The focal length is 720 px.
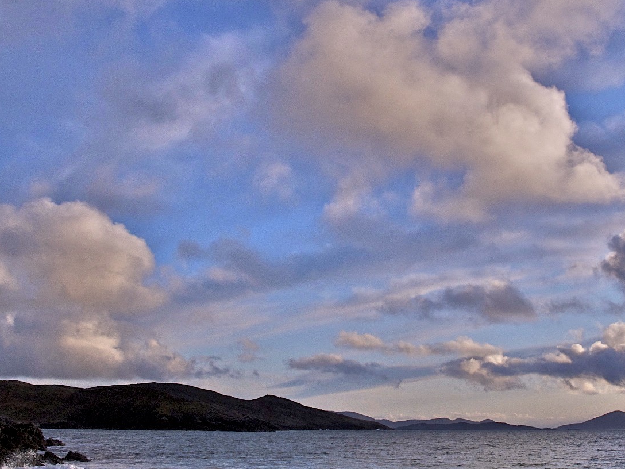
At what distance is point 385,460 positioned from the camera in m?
59.8

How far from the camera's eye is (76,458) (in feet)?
202

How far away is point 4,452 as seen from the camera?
43.2 metres

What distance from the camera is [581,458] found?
56.9m
